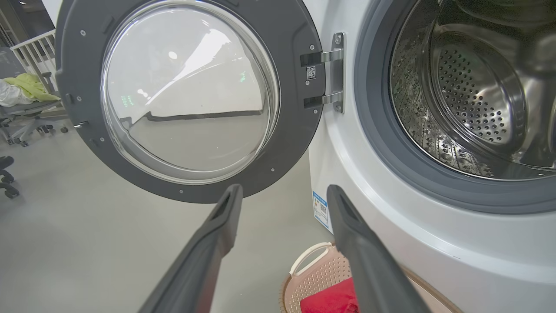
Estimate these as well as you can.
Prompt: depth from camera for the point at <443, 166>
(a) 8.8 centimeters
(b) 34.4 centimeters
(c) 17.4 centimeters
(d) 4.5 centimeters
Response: b

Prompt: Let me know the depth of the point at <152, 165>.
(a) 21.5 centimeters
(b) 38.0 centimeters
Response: b

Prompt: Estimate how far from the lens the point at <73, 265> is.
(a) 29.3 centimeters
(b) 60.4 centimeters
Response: b

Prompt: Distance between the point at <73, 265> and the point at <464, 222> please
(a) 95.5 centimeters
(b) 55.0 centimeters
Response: a

